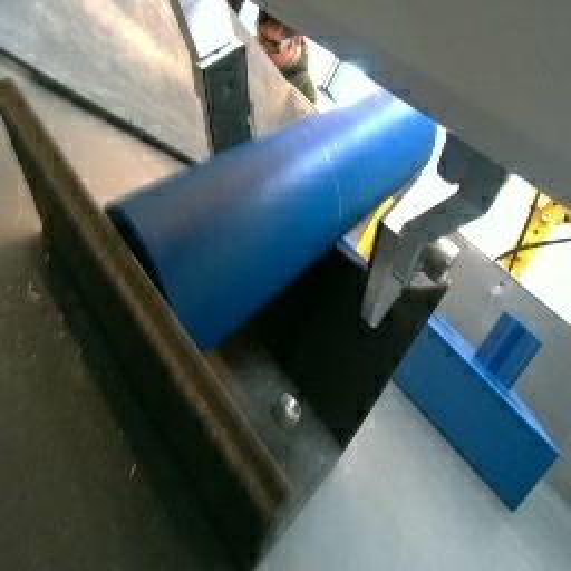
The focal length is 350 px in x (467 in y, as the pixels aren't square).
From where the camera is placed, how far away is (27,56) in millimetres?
234

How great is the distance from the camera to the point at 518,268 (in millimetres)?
545

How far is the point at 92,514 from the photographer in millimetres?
75

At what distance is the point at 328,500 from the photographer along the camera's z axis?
0.436 feet

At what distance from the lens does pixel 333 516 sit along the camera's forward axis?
12.8 centimetres

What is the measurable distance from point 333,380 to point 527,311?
47.2 cm

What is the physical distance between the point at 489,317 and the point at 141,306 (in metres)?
0.549

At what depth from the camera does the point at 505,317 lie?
1.219 feet

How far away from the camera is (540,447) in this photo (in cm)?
26.5

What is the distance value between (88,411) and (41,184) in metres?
0.047

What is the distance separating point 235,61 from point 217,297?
0.085 metres

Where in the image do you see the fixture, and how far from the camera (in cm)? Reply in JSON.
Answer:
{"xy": [213, 424], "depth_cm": 6.5}

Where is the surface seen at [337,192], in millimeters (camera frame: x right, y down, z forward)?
(21, -24, 122)

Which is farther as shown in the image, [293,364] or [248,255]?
[293,364]

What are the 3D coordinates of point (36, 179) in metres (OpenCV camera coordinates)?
(-0.067, -0.022, 0.096)

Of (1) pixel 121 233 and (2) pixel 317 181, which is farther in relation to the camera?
(2) pixel 317 181

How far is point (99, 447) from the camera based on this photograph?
3.43 inches

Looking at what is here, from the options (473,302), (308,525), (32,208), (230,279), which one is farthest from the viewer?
(473,302)
